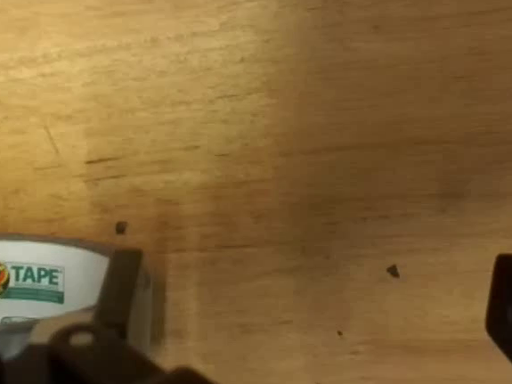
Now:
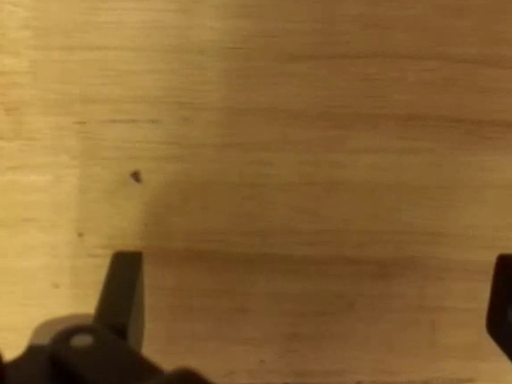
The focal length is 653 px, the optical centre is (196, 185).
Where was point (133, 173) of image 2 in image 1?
[389, 268]
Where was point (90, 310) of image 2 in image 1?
out of view
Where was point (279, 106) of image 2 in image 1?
out of view
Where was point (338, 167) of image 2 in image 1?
out of view
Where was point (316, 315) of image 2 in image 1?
out of view
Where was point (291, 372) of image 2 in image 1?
out of view
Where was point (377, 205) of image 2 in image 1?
out of view
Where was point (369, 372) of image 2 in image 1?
out of view
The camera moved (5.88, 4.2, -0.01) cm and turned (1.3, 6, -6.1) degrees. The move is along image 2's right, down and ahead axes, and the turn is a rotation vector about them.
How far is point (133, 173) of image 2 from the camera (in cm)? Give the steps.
Same point in image 1: (389, 268)
Lens distortion: small
Without the rotation = (389, 268) rotated by (-1.3, -6, 6.1) degrees = (307, 297)
Parallax in x = 307 - 133 = 174 px
Pixels from centre = 307 - 196 = 111 px
Depth = (focal length · move right - pixels from centre · move ahead) / parallax = (653 · 5.88 - 111 · (-0.01)) / 174 = (3839.64 - (-1.11)) / 174 = 3840.75 / 174 = 22.1 cm
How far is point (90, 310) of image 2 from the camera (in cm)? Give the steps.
Same point in image 1: out of view, so can't triangulate
Estimated depth ≈ 23.0 cm
